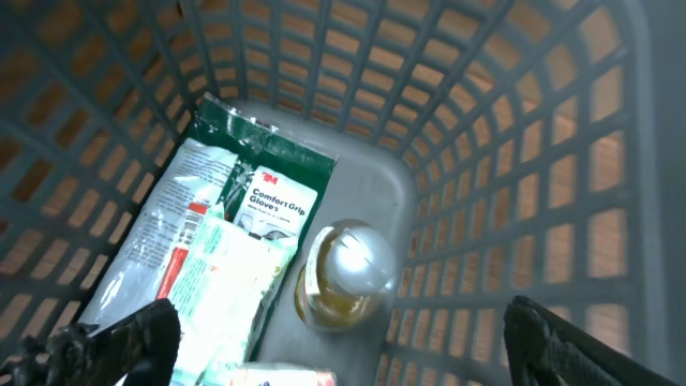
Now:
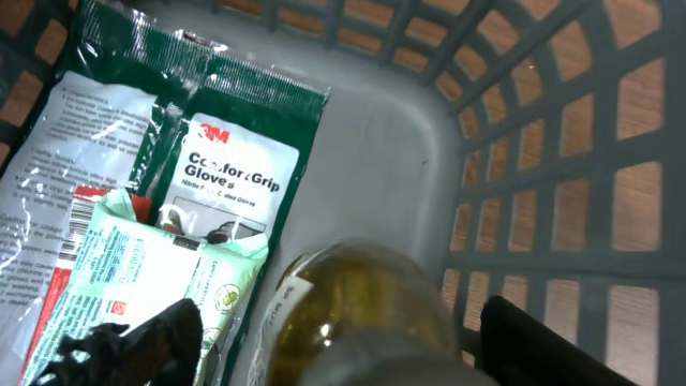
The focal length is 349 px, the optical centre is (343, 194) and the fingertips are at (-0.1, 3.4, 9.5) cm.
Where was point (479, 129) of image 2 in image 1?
[426, 185]
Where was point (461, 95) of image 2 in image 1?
[416, 165]
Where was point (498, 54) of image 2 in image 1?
[434, 143]
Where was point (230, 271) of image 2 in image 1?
[277, 254]
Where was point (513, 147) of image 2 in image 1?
[441, 195]
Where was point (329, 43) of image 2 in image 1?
[340, 130]
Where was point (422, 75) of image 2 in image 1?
[395, 152]
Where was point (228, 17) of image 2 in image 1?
[281, 111]
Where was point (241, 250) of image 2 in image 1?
[282, 245]
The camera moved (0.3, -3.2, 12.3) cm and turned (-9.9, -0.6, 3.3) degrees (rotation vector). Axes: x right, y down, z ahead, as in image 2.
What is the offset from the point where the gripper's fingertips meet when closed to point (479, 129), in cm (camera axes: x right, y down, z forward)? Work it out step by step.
Match in image 1: (426, 185)
Lens distortion: small
Corrected for the turn = (426, 185) rotated by (9.9, 0.6, -3.3) degrees = (429, 119)
Parallax in x = 429 − 479 = -50 px
Pixels from centre = 429 − 343 = 86 px
Depth = (focal length × move right − pixels from centre × move ahead) ÷ parallax = (349 × 0.3 − 86 × 12.3) ÷ (-50) = (104.7 − 1057.8) ÷ (-50) = -953.1 ÷ (-50) = 19.1 cm
Right of the camera = (x − centre x) × depth ÷ focal length = (479 − 343) × 19.1 ÷ 349 = 7.4 cm
Down from the camera = (y − centre y) × depth ÷ focal length = (129 − 194) × 19.1 ÷ 349 = -3.6 cm
Offset = (right, down, depth) − fingertips = (7.4, -3.6, 19.1) − (-0.1, 3.4, 9.5) = (7.5, -7.0, 9.6) cm
Between the fingers? no
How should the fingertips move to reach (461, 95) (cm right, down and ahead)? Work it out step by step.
Match in image 1: (416, 165)
Lens distortion: small
Corrected for the turn = (416, 165) rotated by (9.9, 0.6, -3.3) degrees = (419, 98)
Parallax in x = 419 − 461 = -42 px
Pixels from centre = 419 − 343 = 76 px
Depth = (focal length × move right − pixels from centre × move ahead) ÷ parallax = (349 × 0.3 − 76 × 12.3) ÷ (-42) = (104.7 − 934.8) ÷ (-42) = -830.1 ÷ (-42) = 19.8 cm
Right of the camera = (x − centre x) × depth ÷ focal length = (461 − 343) × 19.8 ÷ 349 = 6.7 cm
Down from the camera = (y − centre y) × depth ÷ focal length = (95 − 194) × 19.8 ÷ 349 = -5.6 cm
Offset = (right, down, depth) − fingertips = (6.7, -5.6, 19.8) − (-0.1, 3.4, 9.5) = (6.8, -9.0, 10.3) cm
Between the fingers? no
